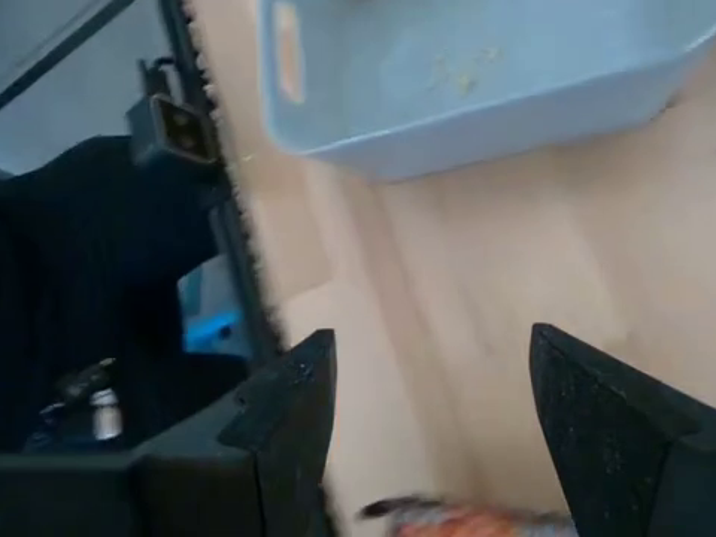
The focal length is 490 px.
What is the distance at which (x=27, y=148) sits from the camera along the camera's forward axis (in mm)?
1696

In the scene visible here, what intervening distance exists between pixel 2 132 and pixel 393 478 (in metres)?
2.061

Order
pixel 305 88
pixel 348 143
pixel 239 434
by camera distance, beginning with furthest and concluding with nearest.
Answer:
pixel 305 88
pixel 348 143
pixel 239 434

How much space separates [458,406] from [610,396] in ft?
0.622

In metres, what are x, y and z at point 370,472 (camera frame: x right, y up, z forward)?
(0.008, -0.114, 0.270)

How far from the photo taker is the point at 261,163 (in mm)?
328

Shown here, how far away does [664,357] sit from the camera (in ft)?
0.694

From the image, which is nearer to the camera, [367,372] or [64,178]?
[367,372]

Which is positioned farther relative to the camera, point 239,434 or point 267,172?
point 267,172

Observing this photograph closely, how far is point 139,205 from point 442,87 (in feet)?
0.787

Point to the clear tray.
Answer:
(478, 75)

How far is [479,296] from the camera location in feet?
0.830

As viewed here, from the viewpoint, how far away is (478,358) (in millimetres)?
250

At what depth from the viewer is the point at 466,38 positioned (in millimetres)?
269

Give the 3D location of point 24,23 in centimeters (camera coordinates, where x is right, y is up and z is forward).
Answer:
(-117.7, 87.0, 177.4)

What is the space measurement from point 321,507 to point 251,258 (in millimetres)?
159

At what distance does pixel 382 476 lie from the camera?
0.267 m

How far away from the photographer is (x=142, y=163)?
0.302 meters
